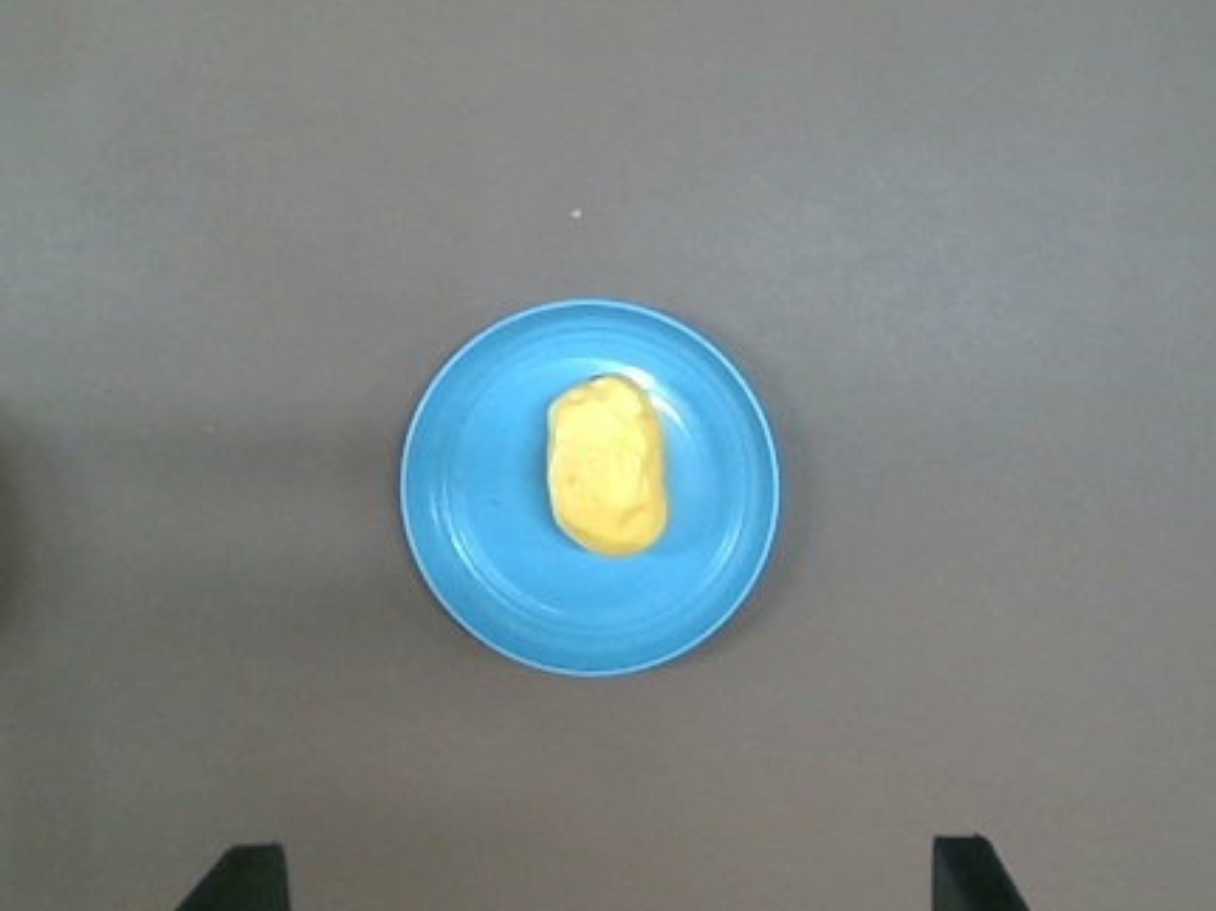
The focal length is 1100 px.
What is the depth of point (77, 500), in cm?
59.7
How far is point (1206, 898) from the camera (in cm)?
60.6
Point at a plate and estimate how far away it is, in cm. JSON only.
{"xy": [554, 604], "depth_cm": 58.9}
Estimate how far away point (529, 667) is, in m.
0.60
